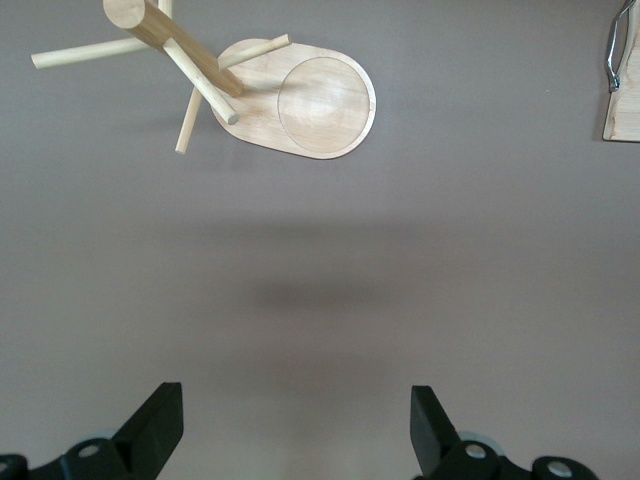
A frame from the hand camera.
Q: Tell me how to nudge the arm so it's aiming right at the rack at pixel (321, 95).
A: right by 8 mm, up by 225 mm
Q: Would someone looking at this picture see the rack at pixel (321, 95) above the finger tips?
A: yes
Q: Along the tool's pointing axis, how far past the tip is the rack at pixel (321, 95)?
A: 358 mm
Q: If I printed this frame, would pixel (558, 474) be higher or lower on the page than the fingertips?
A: lower
